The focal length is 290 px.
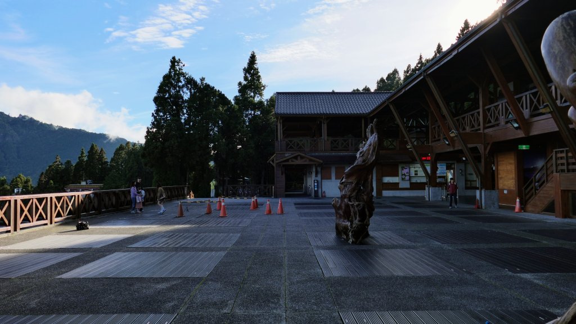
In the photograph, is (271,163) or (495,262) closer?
(495,262)

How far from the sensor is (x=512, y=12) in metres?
9.08

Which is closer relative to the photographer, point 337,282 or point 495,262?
point 337,282

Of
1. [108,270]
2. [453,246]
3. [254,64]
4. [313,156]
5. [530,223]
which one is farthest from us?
[254,64]

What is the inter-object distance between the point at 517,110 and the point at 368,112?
12471 mm

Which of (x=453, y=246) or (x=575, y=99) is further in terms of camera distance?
(x=453, y=246)

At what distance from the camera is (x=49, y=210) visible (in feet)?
34.8

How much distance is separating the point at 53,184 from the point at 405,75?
230 ft

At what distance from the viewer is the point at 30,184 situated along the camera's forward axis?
72.6 metres

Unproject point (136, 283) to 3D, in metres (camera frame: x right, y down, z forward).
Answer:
(-2.38, 1.91, 4.62)

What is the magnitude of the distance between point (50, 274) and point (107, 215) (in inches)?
382

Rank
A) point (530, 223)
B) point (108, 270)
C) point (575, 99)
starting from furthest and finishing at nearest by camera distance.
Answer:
1. point (530, 223)
2. point (108, 270)
3. point (575, 99)

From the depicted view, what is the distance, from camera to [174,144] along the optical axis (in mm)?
32406

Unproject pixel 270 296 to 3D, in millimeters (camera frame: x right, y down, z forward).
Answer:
(-247, 1871, 4098)

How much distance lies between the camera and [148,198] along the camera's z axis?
19.2 metres

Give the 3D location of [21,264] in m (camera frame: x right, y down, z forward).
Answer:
(-5.29, 2.02, 5.83)

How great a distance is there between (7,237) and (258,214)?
8.56 meters

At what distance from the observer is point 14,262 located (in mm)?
5914

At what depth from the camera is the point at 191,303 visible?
3850 mm

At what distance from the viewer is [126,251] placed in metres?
6.77

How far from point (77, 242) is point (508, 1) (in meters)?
14.2

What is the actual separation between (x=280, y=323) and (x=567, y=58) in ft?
11.0

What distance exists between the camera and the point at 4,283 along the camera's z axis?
15.5 ft
